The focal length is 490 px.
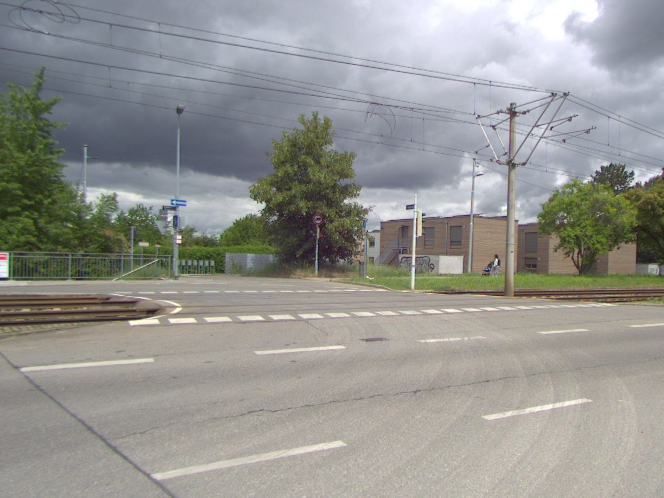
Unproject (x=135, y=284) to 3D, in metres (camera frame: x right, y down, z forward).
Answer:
(-6.82, 1.21, 17.92)

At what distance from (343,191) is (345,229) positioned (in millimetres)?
2830

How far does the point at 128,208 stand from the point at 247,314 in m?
67.2

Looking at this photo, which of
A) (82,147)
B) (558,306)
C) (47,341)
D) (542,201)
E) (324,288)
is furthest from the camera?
(82,147)

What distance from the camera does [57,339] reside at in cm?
802

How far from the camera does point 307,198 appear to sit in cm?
2815

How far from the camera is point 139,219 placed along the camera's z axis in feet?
242

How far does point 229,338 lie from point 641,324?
9.24 metres

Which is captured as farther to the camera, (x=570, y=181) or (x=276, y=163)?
(x=570, y=181)

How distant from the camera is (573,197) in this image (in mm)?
32066

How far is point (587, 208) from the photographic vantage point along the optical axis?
3260cm

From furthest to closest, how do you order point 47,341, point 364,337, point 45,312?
point 45,312 → point 364,337 → point 47,341

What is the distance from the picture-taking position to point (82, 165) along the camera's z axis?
35715mm

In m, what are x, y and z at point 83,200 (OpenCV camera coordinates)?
(-12.56, -2.33, 26.31)

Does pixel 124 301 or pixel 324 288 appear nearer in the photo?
pixel 124 301

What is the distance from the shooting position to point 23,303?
43.4 feet

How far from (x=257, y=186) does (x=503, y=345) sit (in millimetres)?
23591

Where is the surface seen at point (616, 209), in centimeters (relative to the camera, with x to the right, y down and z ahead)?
(1981, -263, 3276)

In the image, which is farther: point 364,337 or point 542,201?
point 542,201

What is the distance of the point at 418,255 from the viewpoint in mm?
45325

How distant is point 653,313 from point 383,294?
7846 mm

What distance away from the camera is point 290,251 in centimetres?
3031

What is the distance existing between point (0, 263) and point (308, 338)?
19.0 metres
